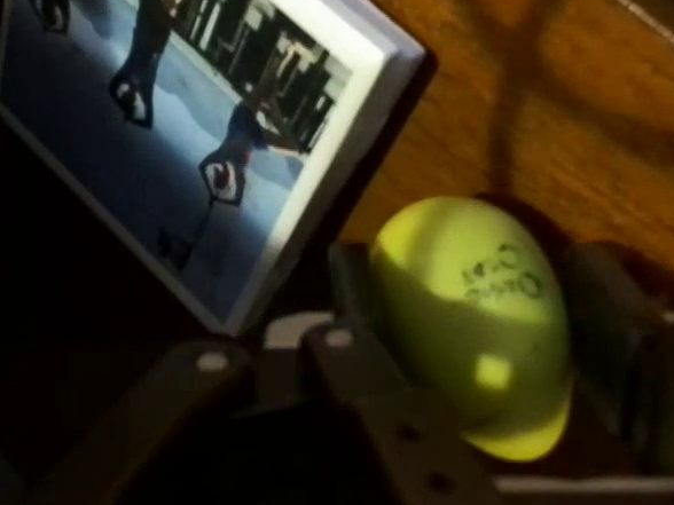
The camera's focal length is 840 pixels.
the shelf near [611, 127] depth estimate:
16.0 cm
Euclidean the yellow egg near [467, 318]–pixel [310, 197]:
5.5 cm
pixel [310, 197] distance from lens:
19.2 cm
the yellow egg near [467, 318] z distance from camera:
15.2 cm
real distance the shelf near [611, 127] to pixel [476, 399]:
5.7 cm
